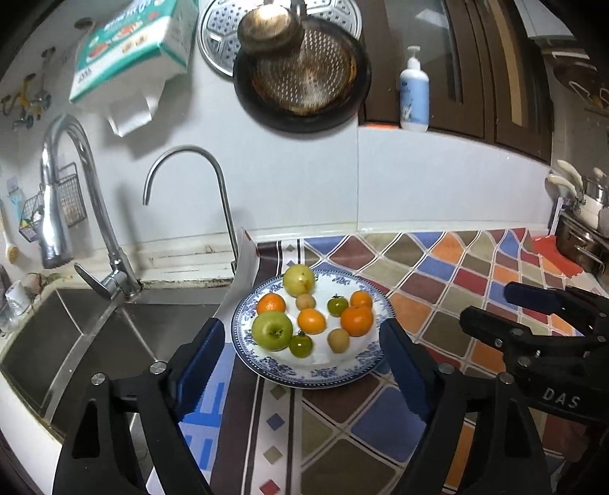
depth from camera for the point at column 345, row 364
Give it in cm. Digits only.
23.8
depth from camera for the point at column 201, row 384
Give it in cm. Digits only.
7.9
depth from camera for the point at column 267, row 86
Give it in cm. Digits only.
28.3
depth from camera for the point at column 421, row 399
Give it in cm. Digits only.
6.3
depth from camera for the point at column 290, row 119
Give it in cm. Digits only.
32.5
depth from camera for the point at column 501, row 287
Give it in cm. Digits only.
32.0
